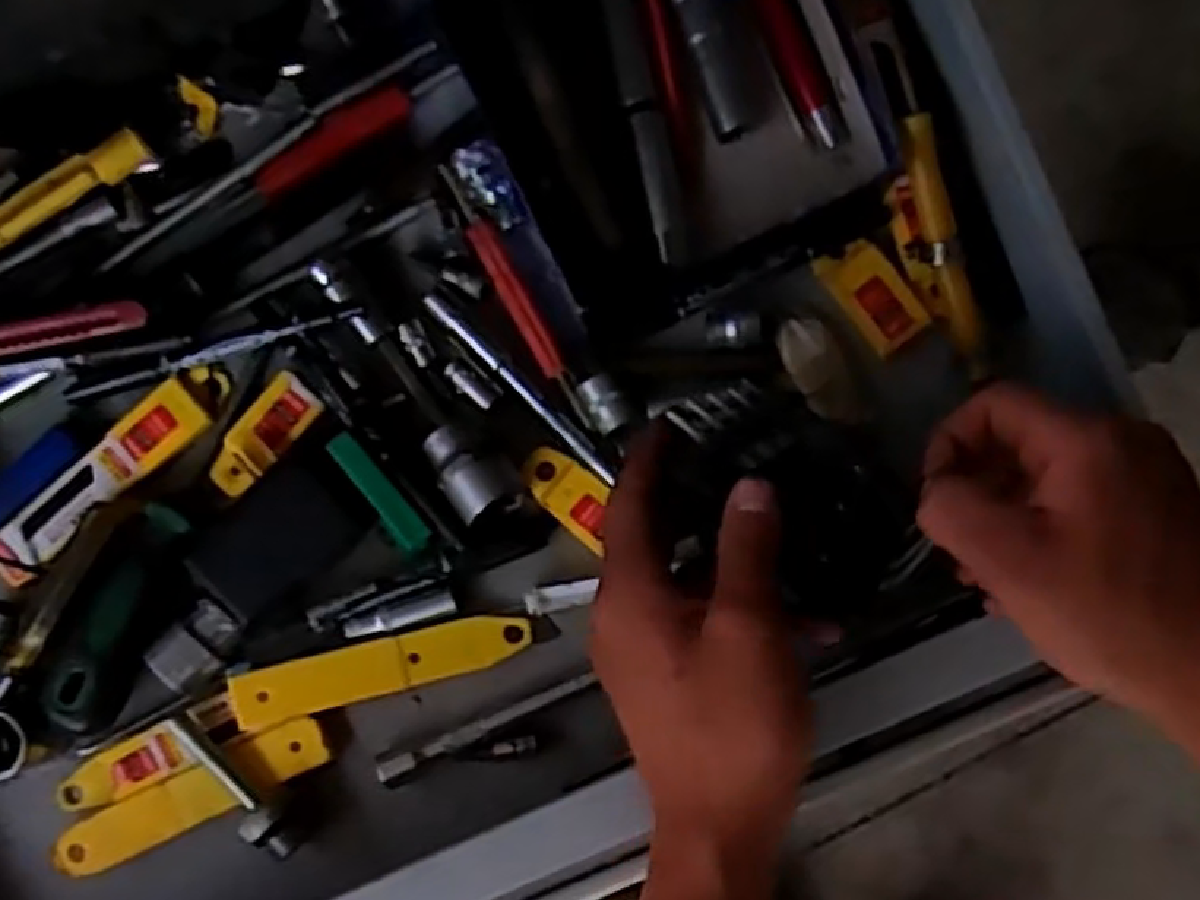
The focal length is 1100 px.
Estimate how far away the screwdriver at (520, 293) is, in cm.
47.0
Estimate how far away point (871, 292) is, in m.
0.456
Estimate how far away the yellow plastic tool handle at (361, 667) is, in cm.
47.5
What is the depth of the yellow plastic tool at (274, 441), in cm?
47.8
